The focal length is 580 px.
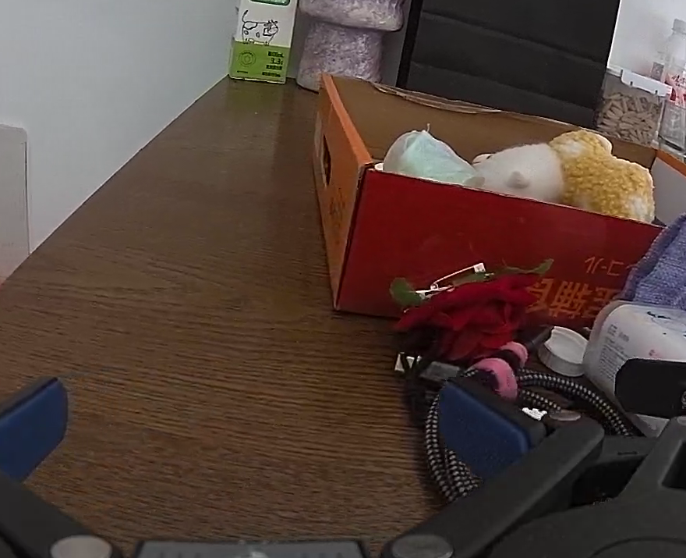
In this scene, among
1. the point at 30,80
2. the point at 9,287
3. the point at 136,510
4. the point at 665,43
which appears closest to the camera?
the point at 136,510

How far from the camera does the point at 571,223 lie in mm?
255

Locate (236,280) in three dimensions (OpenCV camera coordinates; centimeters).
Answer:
(-5.2, 0.1, 28.3)

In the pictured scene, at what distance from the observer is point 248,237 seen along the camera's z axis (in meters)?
0.327

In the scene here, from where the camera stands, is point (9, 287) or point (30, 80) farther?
point (30, 80)

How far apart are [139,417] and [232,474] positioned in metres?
0.040

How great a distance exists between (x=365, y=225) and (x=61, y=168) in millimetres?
796

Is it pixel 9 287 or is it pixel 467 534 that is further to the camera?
pixel 9 287

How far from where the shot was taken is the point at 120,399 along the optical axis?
7.76 inches

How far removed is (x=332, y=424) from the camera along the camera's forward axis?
0.211 metres

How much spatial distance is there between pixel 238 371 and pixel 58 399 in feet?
0.354

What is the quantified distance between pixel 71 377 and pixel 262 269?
0.405 ft

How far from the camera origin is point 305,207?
380 mm

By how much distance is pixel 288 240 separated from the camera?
1.087ft

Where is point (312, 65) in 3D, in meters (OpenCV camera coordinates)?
(-0.034, -0.267, 0.696)

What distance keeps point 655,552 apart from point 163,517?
0.465 feet

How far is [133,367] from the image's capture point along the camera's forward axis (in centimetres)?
21.4

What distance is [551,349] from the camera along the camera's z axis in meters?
0.265

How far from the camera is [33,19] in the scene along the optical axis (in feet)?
2.466

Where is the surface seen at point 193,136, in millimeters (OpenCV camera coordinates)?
(-124, -120, 468)

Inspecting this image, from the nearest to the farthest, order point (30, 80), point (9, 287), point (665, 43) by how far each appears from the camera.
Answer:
point (9, 287)
point (665, 43)
point (30, 80)

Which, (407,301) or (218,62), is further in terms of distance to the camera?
(218,62)

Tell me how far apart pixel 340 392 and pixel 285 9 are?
1.917 feet
